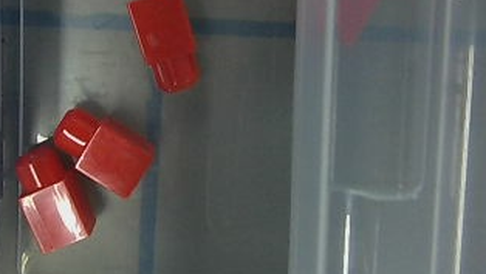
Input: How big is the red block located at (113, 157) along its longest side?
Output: 58 mm
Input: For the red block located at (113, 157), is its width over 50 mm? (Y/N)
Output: N
